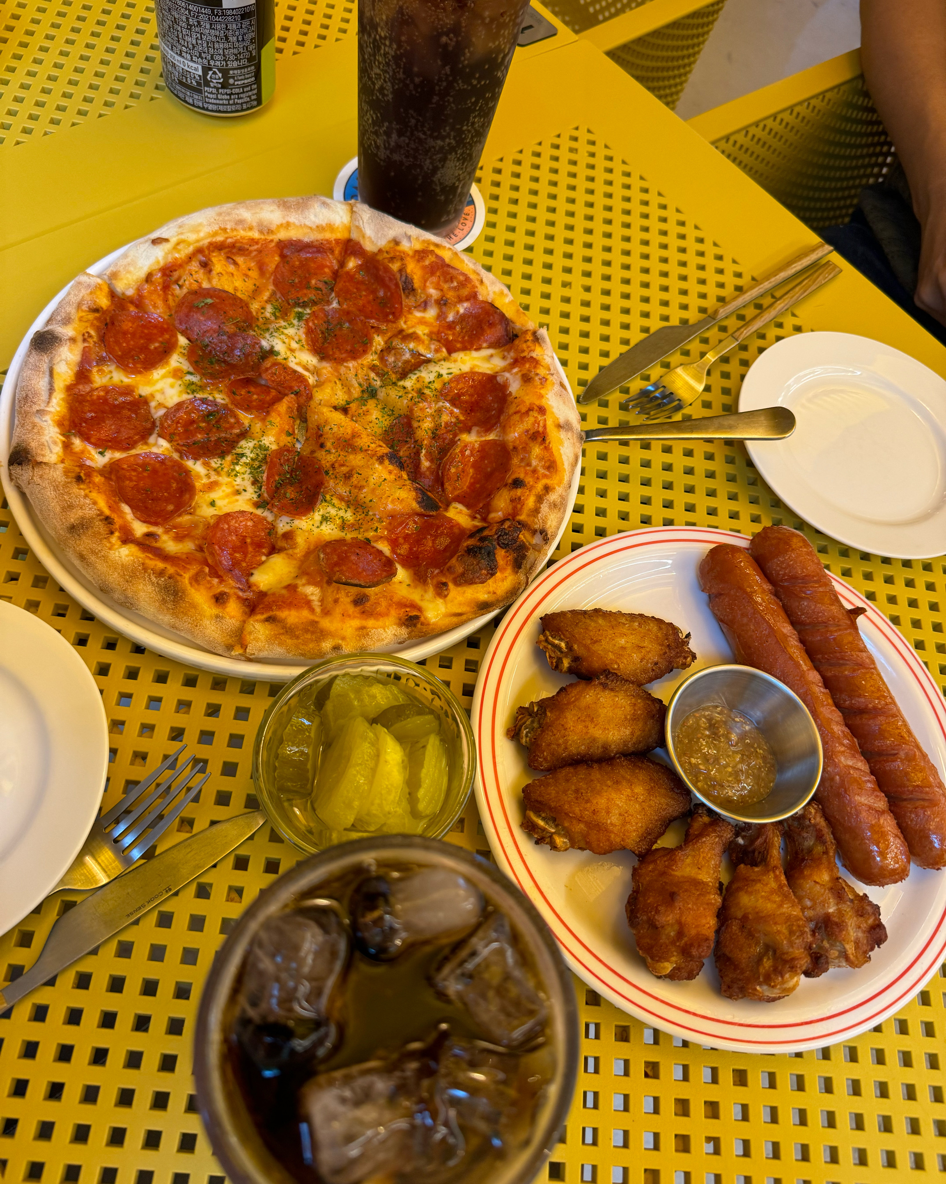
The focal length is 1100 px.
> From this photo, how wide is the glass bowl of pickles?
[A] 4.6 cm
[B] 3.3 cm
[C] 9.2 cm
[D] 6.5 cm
[C]
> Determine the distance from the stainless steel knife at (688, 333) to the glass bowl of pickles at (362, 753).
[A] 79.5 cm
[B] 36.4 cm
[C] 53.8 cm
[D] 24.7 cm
[B]
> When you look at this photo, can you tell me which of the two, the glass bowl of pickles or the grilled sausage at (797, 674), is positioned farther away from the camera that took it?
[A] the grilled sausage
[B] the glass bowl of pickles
[A]
